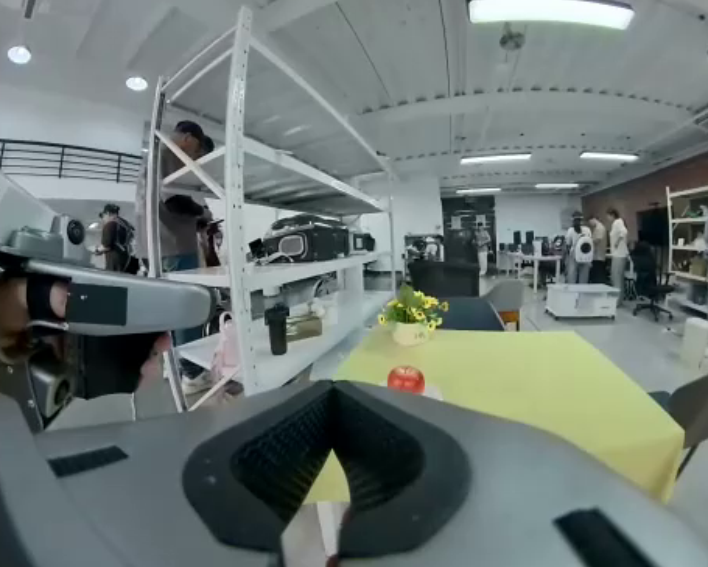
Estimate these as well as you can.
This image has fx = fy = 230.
From the camera, how far is the surface at (487, 91)? Roughly is fine.
2.2 m
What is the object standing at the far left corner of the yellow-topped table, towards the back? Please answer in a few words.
A pot of yellow flowers
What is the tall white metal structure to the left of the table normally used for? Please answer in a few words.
Storing items on shelves
If you measured from the camera, would the surface at (408, 151) or the apple located at (406, 379) be closer?
the apple located at (406, 379)
Which is nearer to us in this shot, the surface at (347, 248) or the surface at (344, 282)?
the surface at (347, 248)
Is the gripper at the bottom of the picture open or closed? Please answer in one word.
Open
